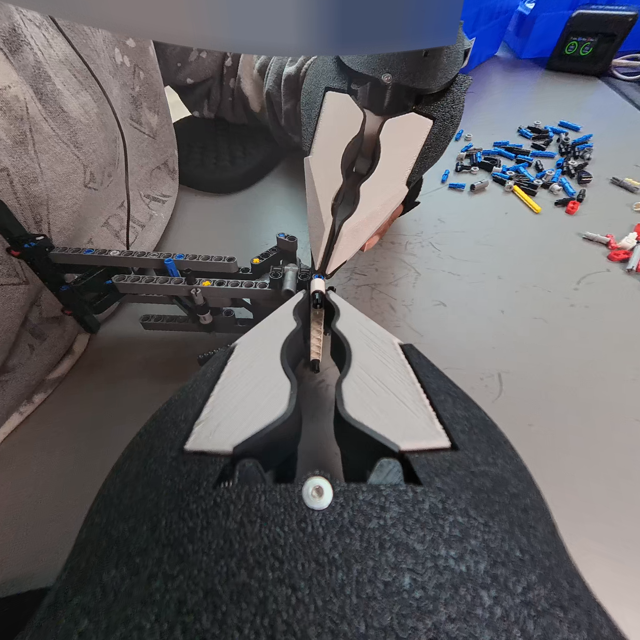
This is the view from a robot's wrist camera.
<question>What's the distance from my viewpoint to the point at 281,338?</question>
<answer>0.098 m.</answer>
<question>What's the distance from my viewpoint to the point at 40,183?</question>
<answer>0.169 m.</answer>
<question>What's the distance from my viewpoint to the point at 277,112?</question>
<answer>0.286 m.</answer>
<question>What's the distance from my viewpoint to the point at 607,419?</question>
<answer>0.155 m.</answer>
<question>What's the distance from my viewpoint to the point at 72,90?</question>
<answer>0.180 m.</answer>
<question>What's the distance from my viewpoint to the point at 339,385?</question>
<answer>0.080 m.</answer>
